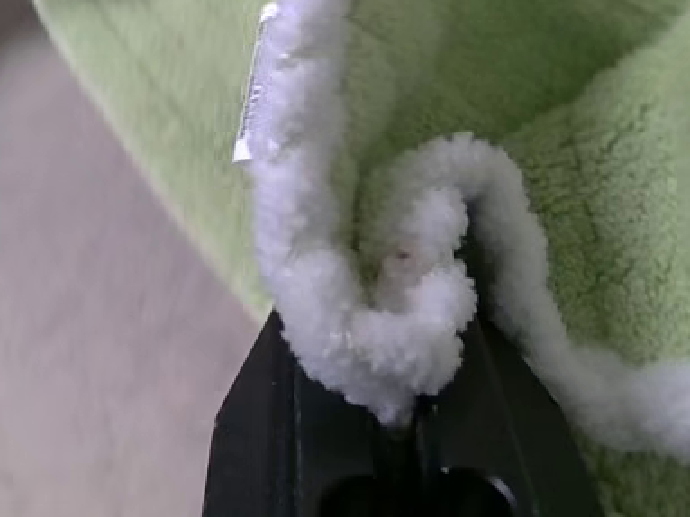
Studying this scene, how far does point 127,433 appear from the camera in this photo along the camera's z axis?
0.163 m

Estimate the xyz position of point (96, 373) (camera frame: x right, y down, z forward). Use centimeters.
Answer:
(-6.1, 2.9, 17.3)

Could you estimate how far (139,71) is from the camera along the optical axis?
0.603 feet

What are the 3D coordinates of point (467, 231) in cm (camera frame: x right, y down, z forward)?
(1.3, -0.3, 7.9)

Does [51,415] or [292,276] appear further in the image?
[51,415]

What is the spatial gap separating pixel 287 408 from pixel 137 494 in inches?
4.30

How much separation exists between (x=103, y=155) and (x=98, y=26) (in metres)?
0.038

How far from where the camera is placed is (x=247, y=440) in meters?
0.062

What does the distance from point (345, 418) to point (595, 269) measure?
39mm

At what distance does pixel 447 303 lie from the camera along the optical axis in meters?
0.066

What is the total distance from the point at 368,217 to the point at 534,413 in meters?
0.024

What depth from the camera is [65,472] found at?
16.8 cm

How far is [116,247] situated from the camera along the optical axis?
0.184 metres

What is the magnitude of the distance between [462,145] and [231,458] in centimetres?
4.1

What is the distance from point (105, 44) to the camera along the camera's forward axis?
0.194 meters

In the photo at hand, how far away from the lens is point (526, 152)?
0.315 ft

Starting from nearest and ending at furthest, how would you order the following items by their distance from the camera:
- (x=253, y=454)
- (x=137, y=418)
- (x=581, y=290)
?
(x=253, y=454)
(x=581, y=290)
(x=137, y=418)

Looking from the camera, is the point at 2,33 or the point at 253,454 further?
the point at 2,33

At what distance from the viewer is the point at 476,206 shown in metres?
0.078

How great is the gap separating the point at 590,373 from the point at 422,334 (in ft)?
0.070

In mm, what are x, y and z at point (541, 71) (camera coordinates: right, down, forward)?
(27, -26, 98)

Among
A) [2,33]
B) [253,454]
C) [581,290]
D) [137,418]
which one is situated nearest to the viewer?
[253,454]

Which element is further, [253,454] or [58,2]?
[58,2]
